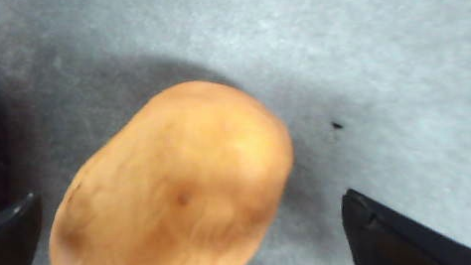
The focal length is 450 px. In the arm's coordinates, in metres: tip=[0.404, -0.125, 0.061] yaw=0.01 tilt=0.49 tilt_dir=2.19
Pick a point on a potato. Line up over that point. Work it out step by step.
Potato: pixel (171, 209)
Where the gripper would land: (193, 207)
Gap right in the image ≈ -0.003 m
Gap up in the image ≈ 0.001 m
Image right, in the arm's axes = (cos(yaw), sin(yaw)) = (cos(0.01), sin(0.01)) = (1.000, 0.010)
Image up, in the arm's axes = (-sin(yaw), cos(yaw)) = (-0.010, 1.000)
Move = gap right * image right + gap up * image up = -0.003 * (1.000, 0.010) + 0.001 * (-0.010, 1.000) = (-0.003, 0.001) m
Goal = tip + move = (0.404, -0.125) + (-0.003, 0.001) = (0.401, -0.124) m
Length of the move = sqrt((-0.003)^2 + 0.001^2) = 0.003 m
Lined up already (within 0.02 m)? 0.003 < 0.02, so yes
